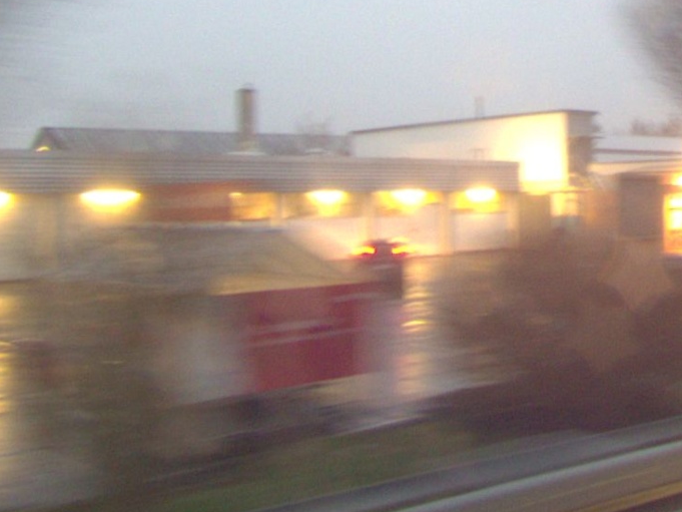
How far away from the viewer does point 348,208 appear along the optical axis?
1887 inches

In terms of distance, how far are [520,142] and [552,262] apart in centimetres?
4671

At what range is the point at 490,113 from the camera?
6099cm

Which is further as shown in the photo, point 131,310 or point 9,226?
point 131,310

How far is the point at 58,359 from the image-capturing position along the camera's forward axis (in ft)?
29.8

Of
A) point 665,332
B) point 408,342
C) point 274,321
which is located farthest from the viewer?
point 408,342

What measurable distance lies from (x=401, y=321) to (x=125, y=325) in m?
14.8

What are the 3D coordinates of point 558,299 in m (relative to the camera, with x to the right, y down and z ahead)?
(2.78, 0.54, 12.55)

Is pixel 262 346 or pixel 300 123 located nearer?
pixel 262 346

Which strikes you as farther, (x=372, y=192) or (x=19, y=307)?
(x=372, y=192)

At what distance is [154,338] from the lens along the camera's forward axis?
9751 millimetres

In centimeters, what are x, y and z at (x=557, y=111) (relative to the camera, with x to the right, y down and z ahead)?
(1261, -804, 5651)

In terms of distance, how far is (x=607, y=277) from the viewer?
13.0 meters

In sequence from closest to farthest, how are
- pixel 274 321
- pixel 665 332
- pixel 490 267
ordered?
pixel 274 321
pixel 665 332
pixel 490 267

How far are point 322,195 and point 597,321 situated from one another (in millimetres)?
35098

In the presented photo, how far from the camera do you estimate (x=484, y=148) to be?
61.8 m

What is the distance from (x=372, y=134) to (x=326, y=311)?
59686mm

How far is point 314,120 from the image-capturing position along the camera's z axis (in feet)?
264

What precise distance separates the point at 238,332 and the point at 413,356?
6.84m

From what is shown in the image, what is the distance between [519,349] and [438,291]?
5.32 feet

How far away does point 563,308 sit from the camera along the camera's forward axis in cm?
1251

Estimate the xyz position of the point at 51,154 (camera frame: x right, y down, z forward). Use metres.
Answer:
(-10.57, -3.71, 39.41)

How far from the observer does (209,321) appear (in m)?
9.60
